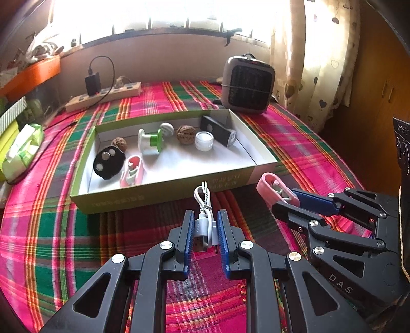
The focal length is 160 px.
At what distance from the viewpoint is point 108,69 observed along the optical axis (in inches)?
16.36

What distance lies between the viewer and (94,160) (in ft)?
0.550

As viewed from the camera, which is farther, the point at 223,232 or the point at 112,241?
the point at 112,241

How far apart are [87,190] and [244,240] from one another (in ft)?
0.605

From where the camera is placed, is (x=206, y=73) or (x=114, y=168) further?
(x=206, y=73)

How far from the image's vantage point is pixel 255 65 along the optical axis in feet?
0.897

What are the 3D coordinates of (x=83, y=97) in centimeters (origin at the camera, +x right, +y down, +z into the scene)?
(-37.4, -22.0, 34.6)

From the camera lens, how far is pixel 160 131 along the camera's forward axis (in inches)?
8.20

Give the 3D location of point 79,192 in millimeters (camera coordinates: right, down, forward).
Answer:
(-138, 26, 132)

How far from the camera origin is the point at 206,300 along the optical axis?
9.9 cm

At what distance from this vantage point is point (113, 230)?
0.442 ft

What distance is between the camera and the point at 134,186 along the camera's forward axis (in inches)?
5.21

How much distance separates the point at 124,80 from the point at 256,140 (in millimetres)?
470

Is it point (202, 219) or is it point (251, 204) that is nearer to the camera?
point (202, 219)

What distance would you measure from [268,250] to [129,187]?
0.151 meters

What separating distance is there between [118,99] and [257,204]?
0.431 m

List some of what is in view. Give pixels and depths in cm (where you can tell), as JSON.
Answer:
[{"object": "grey heater", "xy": [247, 86], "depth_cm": 30.3}, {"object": "green-sided box", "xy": [164, 194], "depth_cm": 15.4}, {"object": "power strip", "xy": [124, 91], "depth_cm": 36.7}, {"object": "coiled white USB cable", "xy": [204, 218]}]

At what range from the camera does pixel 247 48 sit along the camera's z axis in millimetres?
515
